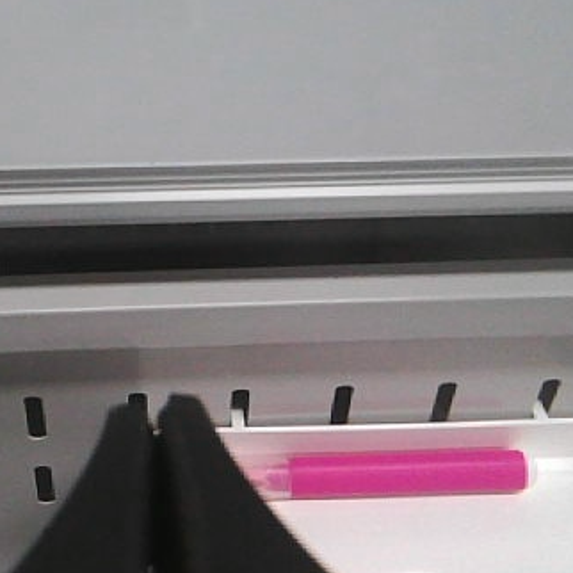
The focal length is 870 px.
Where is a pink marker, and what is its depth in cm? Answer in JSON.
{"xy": [427, 470], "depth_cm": 34.4}
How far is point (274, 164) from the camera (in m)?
0.271
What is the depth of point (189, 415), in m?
0.107
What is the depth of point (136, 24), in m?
0.243
